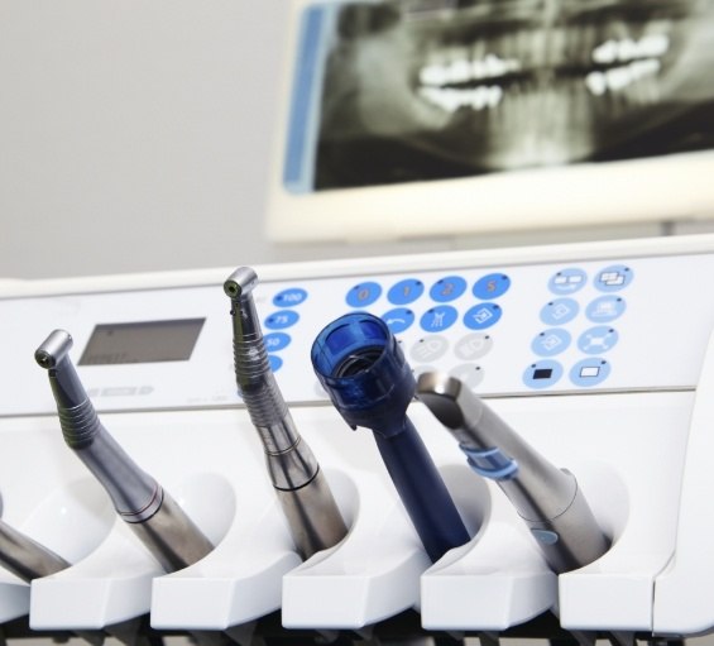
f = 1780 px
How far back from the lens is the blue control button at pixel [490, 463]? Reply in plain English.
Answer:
The distance from the camera to the blue control button at pixel [490, 463] is 61.8 centimeters.
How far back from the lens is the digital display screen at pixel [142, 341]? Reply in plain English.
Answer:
The distance from the camera to the digital display screen at pixel [142, 341] is 85.7 centimeters.
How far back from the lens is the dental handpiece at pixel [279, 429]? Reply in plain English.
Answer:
The distance from the camera to the dental handpiece at pixel [279, 429] is 68.8 centimeters.
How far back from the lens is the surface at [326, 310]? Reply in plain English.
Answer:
The distance from the camera to the surface at [326, 310] is 83.0 centimeters.
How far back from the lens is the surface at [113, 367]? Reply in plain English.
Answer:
The distance from the camera to the surface at [113, 367] is 84.7 centimeters.
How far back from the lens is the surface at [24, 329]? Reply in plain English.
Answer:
The distance from the camera to the surface at [24, 329] is 89.5 centimeters.
